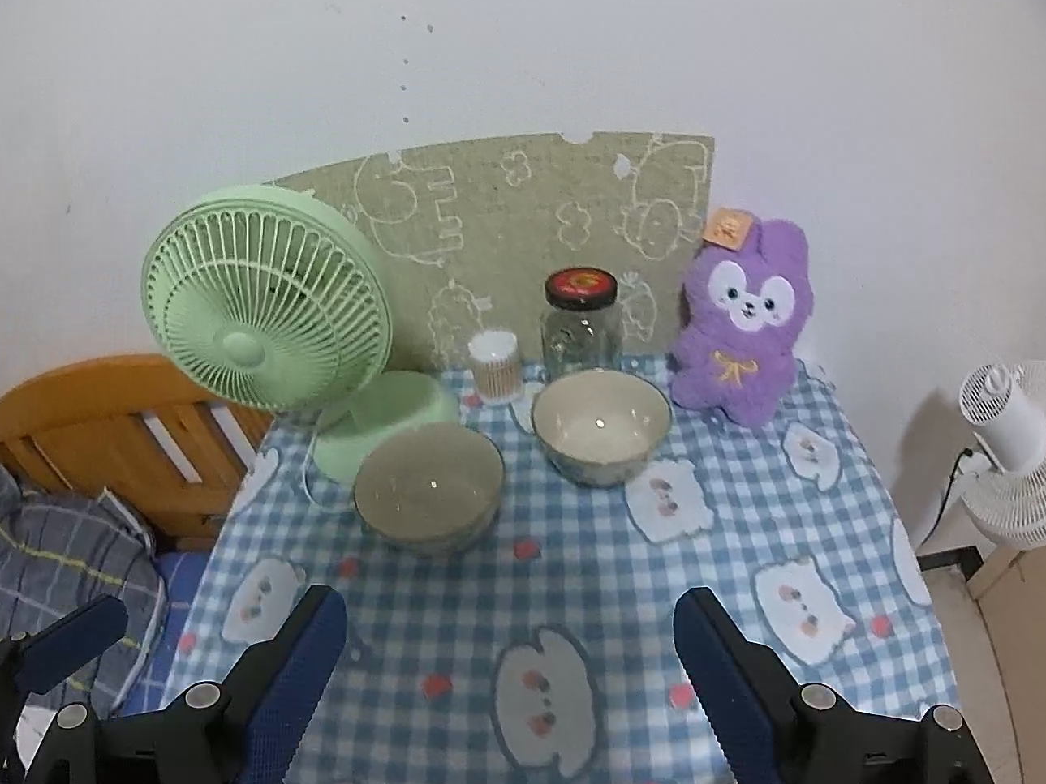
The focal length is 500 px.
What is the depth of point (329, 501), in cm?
49.0
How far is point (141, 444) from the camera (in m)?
0.702
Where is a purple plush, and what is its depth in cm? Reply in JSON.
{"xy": [749, 301], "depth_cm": 43.0}
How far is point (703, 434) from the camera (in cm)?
48.9
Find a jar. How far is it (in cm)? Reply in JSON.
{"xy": [583, 319], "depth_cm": 45.8}
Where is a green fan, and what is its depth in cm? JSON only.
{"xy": [262, 286], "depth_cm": 28.8}
